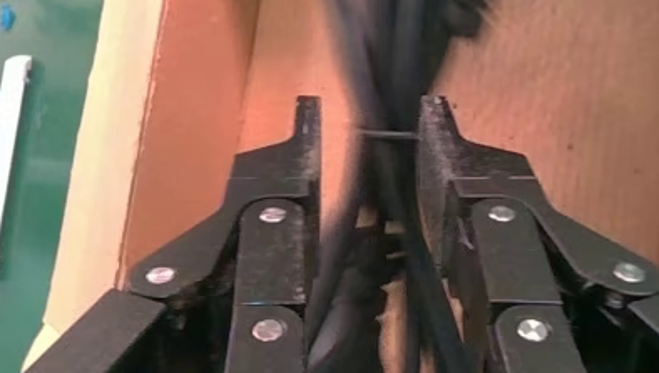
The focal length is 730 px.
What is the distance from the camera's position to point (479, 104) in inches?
10.15

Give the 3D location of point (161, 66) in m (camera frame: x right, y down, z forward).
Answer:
(-0.066, -0.048, 0.285)

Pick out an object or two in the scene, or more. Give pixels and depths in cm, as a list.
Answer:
- box (161, 59): 28.5 cm

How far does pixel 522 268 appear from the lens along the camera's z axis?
0.351 feet

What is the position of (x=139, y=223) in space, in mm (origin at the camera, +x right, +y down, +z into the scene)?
(-73, 14, 282)

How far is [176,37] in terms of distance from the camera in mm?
289

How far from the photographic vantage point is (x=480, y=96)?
0.26 m

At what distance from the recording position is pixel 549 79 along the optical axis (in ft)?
0.80

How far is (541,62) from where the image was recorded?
24.6 centimetres

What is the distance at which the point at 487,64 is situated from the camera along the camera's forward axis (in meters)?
0.26

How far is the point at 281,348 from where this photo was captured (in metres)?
0.09
